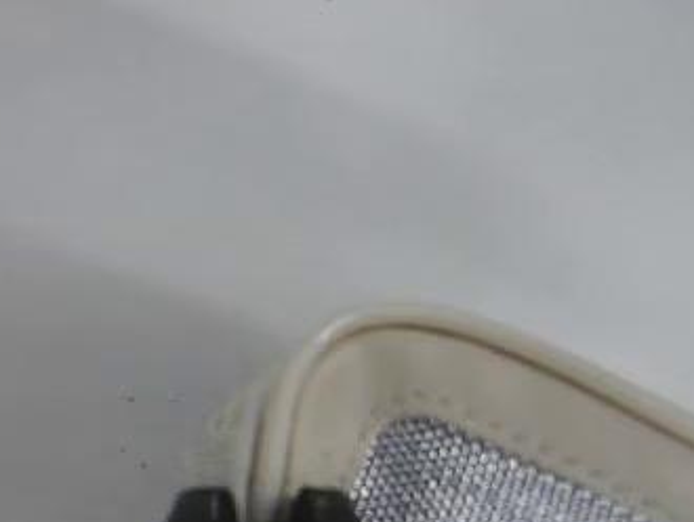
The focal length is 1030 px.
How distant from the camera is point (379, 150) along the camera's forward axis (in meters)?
0.31

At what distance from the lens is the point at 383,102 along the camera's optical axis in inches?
12.51

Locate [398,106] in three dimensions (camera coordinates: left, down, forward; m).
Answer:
(-0.015, -0.047, 0.319)

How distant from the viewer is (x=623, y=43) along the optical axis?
35.5cm

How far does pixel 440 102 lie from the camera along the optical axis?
326 mm

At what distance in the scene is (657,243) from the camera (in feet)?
1.09

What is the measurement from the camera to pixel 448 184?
0.32 m

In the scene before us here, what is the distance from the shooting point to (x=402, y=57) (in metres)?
0.33

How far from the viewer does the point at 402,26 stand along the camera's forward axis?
1.080 ft

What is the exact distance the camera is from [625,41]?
0.35 meters
